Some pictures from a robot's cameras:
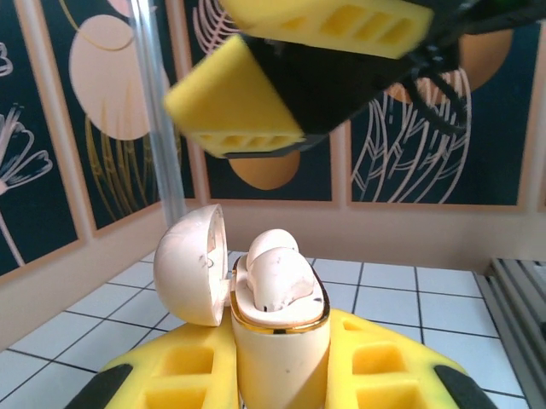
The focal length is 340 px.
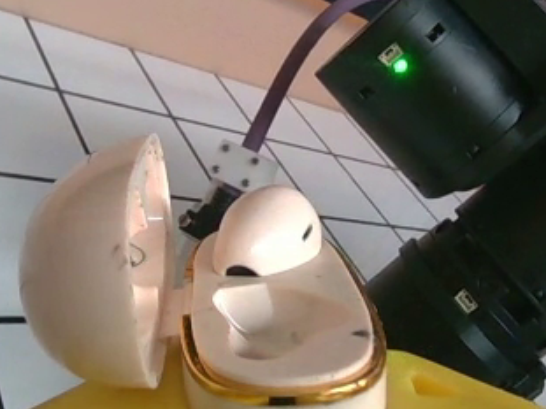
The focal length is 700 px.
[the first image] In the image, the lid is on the left.
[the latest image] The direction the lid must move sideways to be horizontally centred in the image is right.
